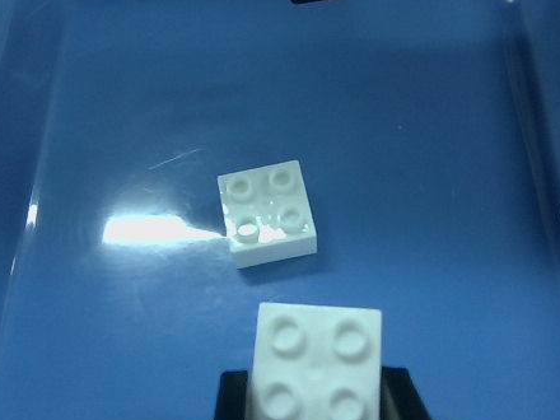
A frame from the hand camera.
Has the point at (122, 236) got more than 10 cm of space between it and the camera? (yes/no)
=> Yes
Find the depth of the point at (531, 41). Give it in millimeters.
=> 256 mm
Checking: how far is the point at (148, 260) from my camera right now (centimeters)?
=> 22.5 cm
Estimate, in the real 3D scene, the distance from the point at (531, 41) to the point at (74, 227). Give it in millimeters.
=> 207 mm
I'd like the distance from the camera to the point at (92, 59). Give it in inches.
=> 10.4 in
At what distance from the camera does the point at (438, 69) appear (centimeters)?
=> 25.3 cm
